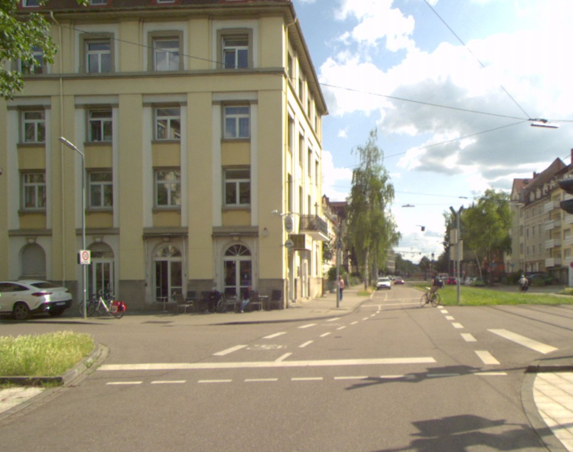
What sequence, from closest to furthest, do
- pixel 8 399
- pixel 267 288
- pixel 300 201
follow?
pixel 8 399, pixel 267 288, pixel 300 201

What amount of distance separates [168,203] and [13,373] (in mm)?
19529

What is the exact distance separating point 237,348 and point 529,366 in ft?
22.1

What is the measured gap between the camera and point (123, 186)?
81.5ft

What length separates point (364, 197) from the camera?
1701 inches

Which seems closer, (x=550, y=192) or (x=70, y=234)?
(x=70, y=234)

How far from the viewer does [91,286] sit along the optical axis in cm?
2605

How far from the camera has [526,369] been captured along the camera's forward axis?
707 cm

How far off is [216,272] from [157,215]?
429 cm

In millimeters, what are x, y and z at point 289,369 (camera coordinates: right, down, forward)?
(96, 2652, 8172)

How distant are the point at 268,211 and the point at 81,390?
54.1 feet

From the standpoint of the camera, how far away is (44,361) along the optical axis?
26.1 ft

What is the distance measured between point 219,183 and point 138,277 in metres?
6.35

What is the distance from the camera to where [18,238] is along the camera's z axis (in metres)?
25.5

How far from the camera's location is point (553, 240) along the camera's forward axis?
61.7m

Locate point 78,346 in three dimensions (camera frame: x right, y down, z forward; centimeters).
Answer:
(-428, 256, 1000)

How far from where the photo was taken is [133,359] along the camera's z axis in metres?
10.0

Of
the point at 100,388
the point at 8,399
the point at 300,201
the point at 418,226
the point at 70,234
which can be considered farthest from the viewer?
the point at 418,226

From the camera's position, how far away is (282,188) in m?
23.3

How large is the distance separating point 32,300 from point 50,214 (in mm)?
6381

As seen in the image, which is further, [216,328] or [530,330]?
[216,328]

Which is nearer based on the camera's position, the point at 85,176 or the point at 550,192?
the point at 85,176

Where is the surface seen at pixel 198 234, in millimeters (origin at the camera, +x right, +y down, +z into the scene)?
(-4232, 510, 23855)
